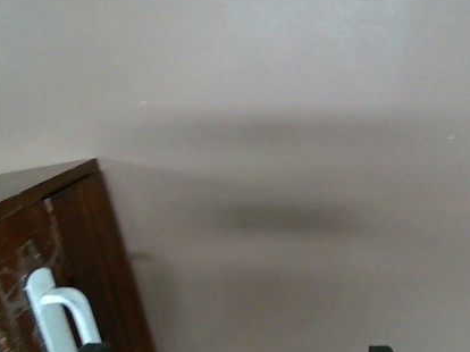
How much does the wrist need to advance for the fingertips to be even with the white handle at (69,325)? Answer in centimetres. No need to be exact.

22 cm

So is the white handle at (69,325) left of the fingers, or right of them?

left

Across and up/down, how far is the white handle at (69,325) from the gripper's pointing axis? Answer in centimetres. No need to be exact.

17 cm left; 11 cm down

